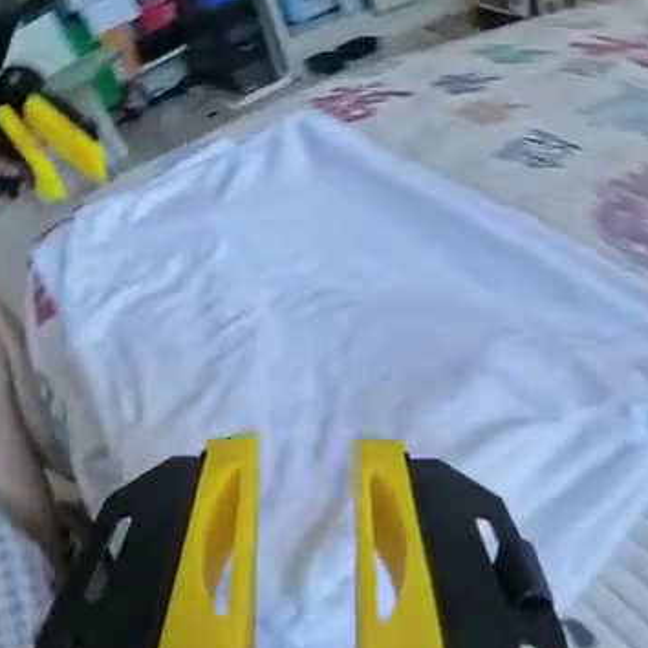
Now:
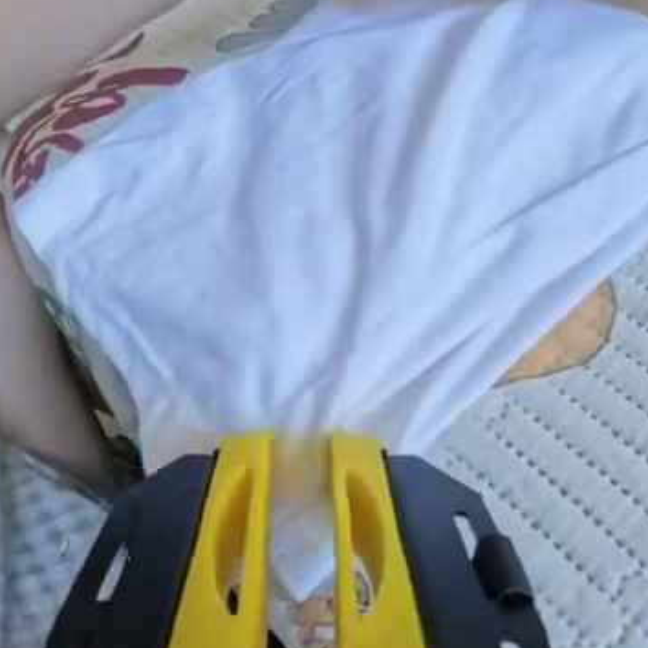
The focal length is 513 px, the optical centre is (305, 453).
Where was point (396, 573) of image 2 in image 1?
moved
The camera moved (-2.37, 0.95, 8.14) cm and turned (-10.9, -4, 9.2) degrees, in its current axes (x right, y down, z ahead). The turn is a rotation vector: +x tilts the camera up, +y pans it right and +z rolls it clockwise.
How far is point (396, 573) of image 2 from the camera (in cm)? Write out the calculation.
In image 1: it moved, so can't triangulate
Depth by eye: about 8.1 cm
